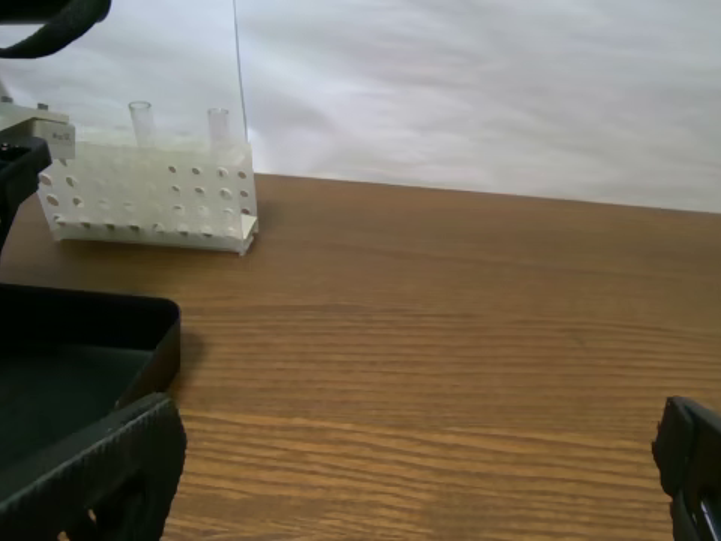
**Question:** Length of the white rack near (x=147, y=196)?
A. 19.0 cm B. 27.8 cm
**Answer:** A

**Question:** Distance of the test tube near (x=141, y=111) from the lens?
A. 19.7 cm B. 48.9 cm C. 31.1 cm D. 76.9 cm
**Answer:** B

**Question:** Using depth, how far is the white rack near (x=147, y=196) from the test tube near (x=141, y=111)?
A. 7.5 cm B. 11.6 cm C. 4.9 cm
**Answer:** B

